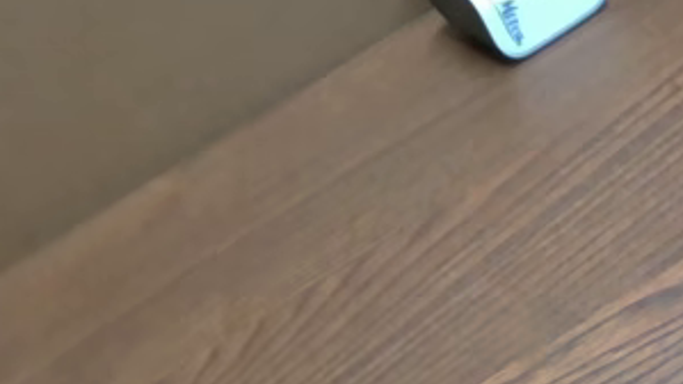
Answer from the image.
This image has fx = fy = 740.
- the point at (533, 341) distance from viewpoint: 31.6 centimetres.
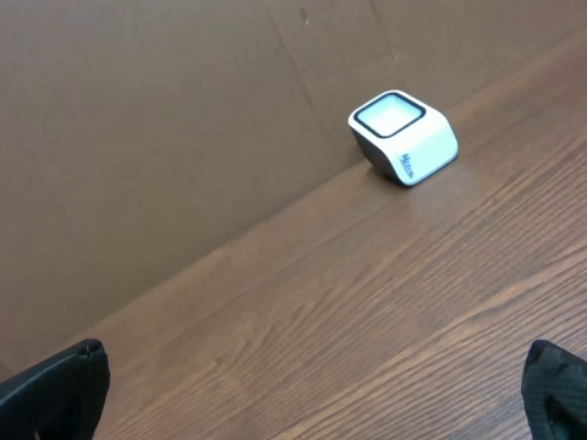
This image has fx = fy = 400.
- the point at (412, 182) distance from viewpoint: 48.9 centimetres.
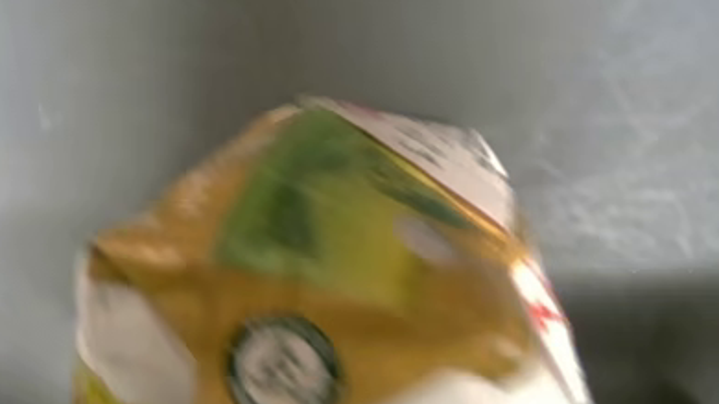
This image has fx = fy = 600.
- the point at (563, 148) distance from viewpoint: 9.5 centimetres.
